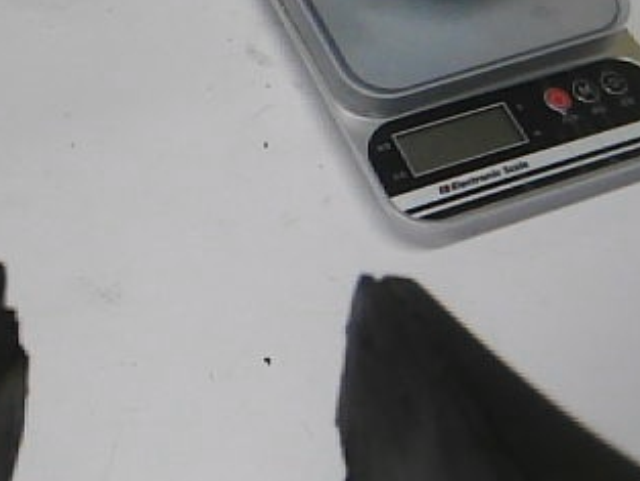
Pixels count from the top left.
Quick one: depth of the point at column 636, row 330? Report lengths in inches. Roughly 16.6 in.
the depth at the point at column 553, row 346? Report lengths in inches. About 16.3 in.
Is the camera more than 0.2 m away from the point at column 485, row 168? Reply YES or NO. YES
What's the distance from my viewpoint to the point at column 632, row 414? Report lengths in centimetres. The camera is 40.6 cm from the point at column 632, row 414.
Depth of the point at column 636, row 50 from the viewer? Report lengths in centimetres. 46.4 cm, roughly.
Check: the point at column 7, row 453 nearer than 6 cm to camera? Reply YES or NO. NO
